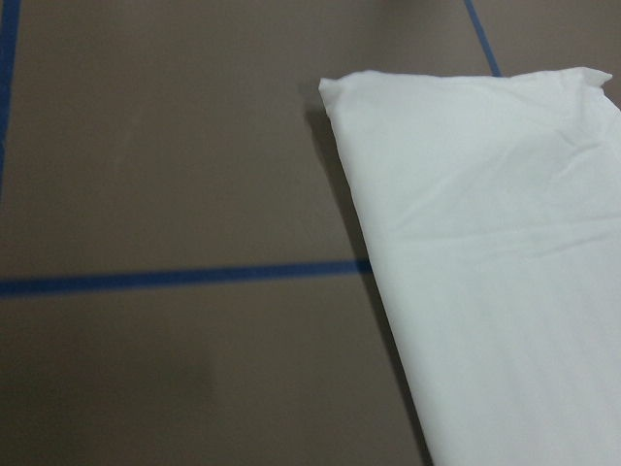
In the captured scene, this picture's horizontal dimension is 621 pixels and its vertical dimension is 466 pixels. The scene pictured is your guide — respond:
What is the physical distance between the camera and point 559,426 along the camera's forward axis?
289mm

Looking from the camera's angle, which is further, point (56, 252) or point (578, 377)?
point (578, 377)

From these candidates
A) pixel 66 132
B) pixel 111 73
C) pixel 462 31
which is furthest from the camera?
pixel 462 31

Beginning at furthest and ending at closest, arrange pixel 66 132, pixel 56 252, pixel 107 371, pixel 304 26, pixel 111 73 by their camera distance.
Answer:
pixel 304 26
pixel 111 73
pixel 66 132
pixel 56 252
pixel 107 371

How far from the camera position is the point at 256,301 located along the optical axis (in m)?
0.271

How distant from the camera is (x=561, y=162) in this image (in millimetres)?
390

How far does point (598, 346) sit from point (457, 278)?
4.67 inches

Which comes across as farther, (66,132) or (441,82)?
(441,82)

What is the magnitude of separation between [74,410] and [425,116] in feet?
1.018

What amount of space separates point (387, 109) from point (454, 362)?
194mm

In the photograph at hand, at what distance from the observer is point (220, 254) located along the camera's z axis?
0.919 feet

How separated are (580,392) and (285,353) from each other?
20.5 centimetres

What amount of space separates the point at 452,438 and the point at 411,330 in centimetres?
6.6

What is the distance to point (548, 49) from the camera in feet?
1.550

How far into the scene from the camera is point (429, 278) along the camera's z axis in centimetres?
30.5

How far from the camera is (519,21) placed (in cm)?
47.8

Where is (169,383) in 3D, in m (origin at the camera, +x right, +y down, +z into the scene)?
(-0.075, 0.079, 0.239)

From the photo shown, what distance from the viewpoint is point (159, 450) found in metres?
0.230

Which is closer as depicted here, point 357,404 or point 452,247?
point 357,404

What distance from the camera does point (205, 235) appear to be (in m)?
0.283

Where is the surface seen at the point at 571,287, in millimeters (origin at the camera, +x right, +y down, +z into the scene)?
(196, 39, 339)

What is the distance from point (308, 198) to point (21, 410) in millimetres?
202

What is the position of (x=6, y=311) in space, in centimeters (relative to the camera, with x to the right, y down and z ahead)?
(-15.9, 3.9, 23.4)
